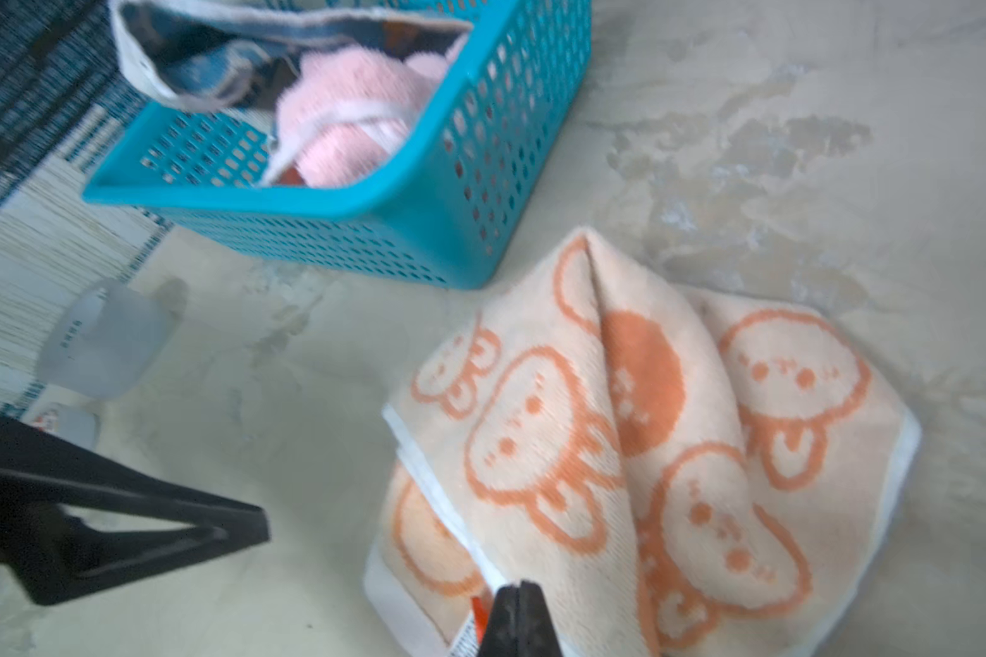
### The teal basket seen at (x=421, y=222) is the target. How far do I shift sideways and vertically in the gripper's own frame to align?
4.0 cm to the left, then 5.8 cm up

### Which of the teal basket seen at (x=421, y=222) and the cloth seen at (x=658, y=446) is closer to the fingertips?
the cloth

